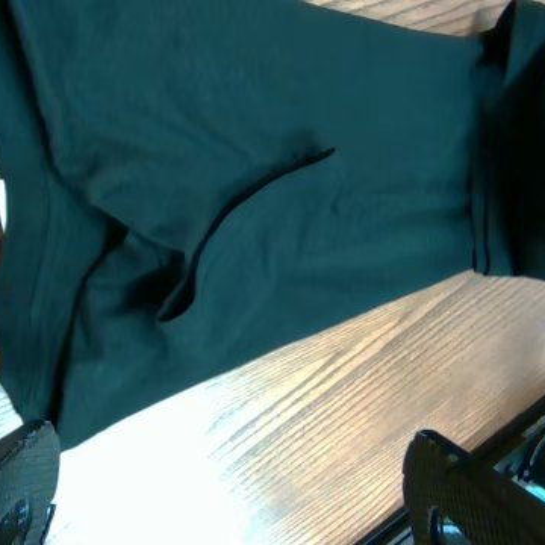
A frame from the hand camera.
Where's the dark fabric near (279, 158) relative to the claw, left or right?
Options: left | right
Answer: right
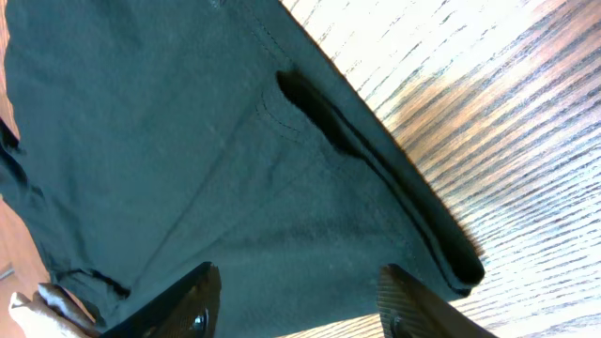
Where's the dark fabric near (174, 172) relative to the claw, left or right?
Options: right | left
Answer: left
